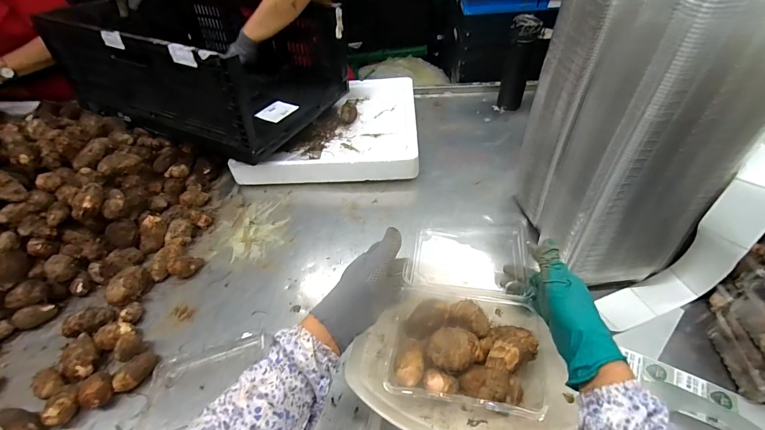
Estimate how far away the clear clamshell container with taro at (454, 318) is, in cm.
47.0
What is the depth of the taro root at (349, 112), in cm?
96.8
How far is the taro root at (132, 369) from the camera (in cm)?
55.4
